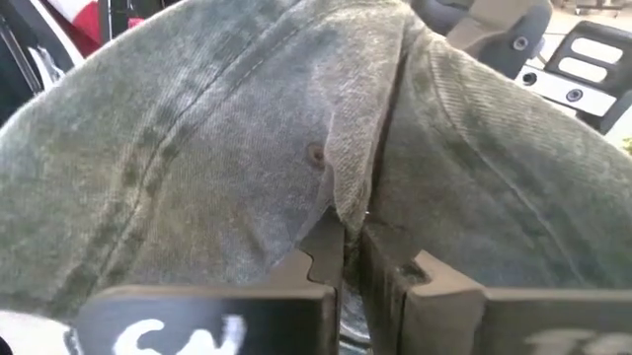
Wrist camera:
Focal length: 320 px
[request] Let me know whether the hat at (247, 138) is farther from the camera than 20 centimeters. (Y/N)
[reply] N
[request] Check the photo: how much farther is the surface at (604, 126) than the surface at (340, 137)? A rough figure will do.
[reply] 4 centimeters
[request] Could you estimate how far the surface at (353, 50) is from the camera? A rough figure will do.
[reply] 10 centimeters
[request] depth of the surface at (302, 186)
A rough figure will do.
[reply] 12 centimeters
